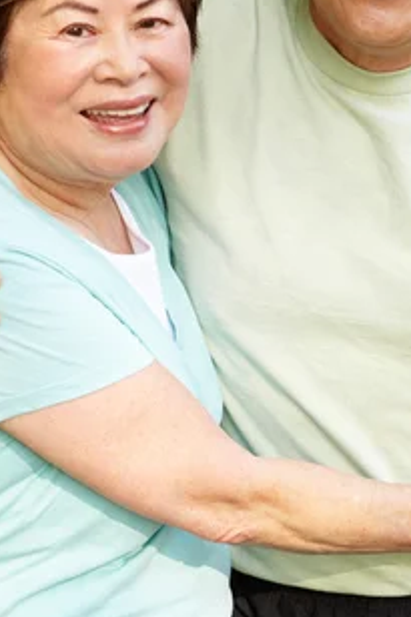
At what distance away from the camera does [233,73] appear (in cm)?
254

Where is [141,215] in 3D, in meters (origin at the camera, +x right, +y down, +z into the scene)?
(-0.10, -0.14, 2.39)

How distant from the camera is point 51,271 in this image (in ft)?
6.58

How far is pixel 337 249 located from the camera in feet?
7.86

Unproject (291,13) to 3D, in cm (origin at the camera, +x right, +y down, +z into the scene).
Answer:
(14, -48, 258)

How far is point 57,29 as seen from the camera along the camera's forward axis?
2.02m

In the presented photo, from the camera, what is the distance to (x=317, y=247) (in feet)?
7.88

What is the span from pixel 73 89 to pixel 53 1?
0.11 m

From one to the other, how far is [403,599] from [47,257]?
877 mm

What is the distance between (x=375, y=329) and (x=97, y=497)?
543 mm

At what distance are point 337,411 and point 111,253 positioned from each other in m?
0.45

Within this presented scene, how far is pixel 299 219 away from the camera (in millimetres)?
2416

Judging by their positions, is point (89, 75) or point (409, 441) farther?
point (409, 441)

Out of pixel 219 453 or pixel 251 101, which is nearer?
pixel 219 453

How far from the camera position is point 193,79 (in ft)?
8.31

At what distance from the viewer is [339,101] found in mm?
2445

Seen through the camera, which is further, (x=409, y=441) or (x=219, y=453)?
(x=409, y=441)

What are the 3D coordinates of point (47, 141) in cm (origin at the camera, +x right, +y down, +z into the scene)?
(-21, -22, 205)

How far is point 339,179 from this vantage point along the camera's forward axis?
2.41m

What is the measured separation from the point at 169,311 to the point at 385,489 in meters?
0.40

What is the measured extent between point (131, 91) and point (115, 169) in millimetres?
106
